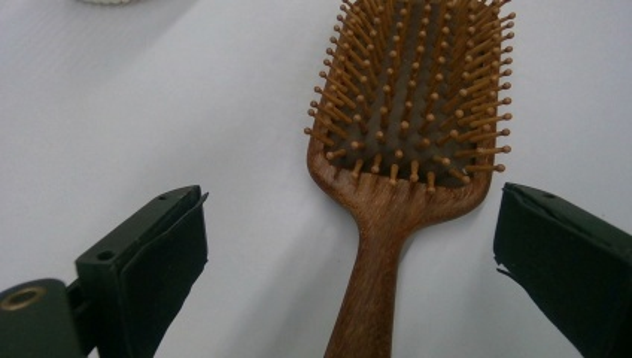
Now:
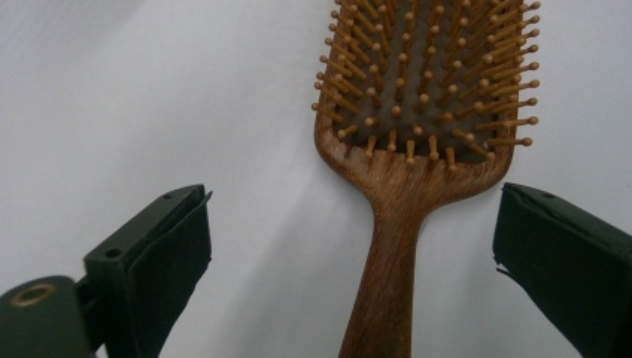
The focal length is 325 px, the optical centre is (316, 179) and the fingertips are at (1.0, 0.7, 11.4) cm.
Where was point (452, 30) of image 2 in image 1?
[432, 67]
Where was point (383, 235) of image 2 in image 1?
[366, 252]
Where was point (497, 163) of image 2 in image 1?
[475, 188]
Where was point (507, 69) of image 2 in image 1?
[482, 103]
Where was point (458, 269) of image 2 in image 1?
[439, 290]
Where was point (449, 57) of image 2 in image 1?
[430, 90]
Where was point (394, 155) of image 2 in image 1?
[379, 178]
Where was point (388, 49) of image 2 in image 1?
[376, 83]
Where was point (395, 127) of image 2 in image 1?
[381, 152]
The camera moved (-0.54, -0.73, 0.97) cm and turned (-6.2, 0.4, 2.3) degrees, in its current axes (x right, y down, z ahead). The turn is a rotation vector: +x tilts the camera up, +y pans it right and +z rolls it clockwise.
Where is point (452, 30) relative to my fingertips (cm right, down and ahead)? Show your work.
Match in image 1: (432, 67)
Lens distortion: small
With the camera's turn undone = (432, 67) rotated by (6.2, -0.4, -2.3) degrees = (429, 21)
Parallax in x = 429 - 452 = -23 px
Pixels from centre = 429 - 316 = 113 px
Depth = (focal length * move right - pixels from centre * move ahead) / parallax = (325 * (-0.54) - 113 * 0.97) / (-23) = (-175.5 - 109.61) / (-23) = -285.11 / (-23) = 12.4 cm
Right of the camera = (x - centre x) * depth / focal length = (452 - 316) * 12.4 / 325 = 5.2 cm
Down from the camera = (y - centre y) * depth / focal length = (30 - 179) * 12.4 / 325 = -5.7 cm
From the fingertips = (right, down, depth) - fingertips = (5.2, -5.7, 12.4) - (1.0, 0.7, 11.4) = (4.2, -6.4, 1.0) cm
Would closing now pinch that exact spot? no
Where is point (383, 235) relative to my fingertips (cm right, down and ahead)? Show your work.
Match in image 1: (366, 252)
Lens distortion: small
With the camera's turn undone = (366, 252) rotated by (6.2, -0.4, -2.3) degrees = (365, 214)
Parallax in y = 214 - 235 = -21 px
Pixels from centre = 214 - 179 = 35 px
Depth = (focal length * move down - pixels from centre * move ahead) / parallax = (325 * (-0.73) - 35 * 0.97) / (-21) = (-237.25 - 33.95) / (-21) = -271.2 / (-21) = 12.9 cm
Right of the camera = (x - centre x) * depth / focal length = (383 - 316) * 12.9 / 325 = 2.7 cm
Down from the camera = (y - centre y) * depth / focal length = (235 - 179) * 12.9 / 325 = 2.2 cm
From the fingertips = (right, down, depth) - fingertips = (2.7, 2.2, 12.9) - (1.0, 0.7, 11.4) = (1.7, 1.5, 1.5) cm
Would closing now pinch that exact spot? no
